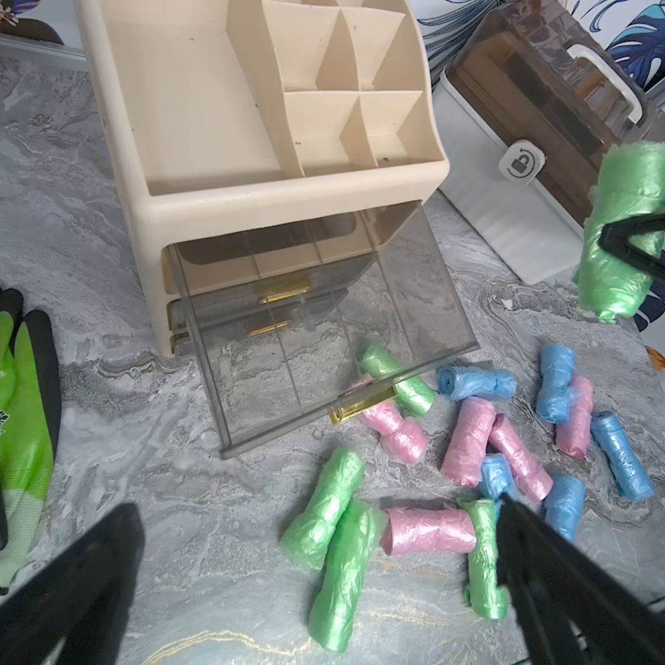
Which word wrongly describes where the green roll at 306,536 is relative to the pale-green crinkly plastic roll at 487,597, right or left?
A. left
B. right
B.

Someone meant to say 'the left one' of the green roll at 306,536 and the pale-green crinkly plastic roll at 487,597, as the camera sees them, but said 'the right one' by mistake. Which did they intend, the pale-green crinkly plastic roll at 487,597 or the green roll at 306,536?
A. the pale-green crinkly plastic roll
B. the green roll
B.

